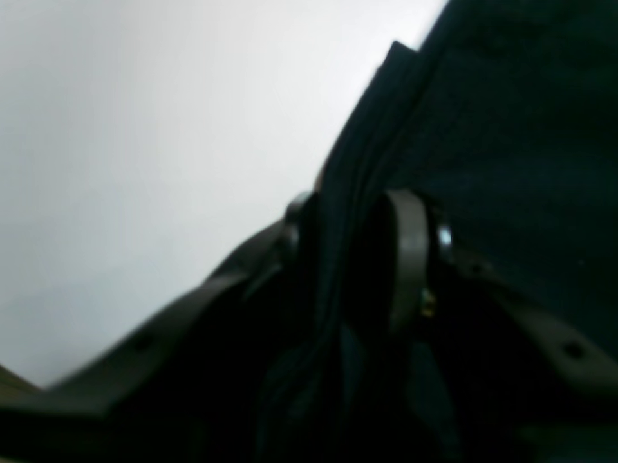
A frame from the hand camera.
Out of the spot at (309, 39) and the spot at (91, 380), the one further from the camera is the spot at (309, 39).
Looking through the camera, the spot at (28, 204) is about 124 mm away.
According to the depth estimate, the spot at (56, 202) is 124 mm from the camera.
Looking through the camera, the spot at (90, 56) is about 122 mm away.
